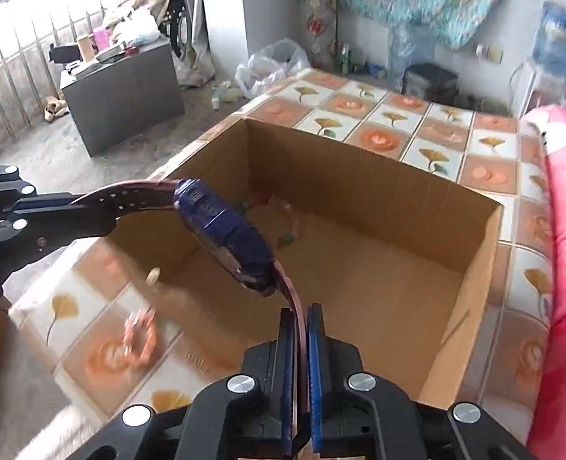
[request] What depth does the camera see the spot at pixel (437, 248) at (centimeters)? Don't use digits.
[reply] Thirty-five centimetres
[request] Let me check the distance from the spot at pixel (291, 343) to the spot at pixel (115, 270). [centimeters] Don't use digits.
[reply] Thirty-six centimetres
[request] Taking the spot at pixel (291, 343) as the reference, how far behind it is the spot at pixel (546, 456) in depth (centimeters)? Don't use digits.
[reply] Eight centimetres
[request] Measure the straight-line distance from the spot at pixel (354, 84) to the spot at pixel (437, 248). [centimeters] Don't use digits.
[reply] Fifty centimetres
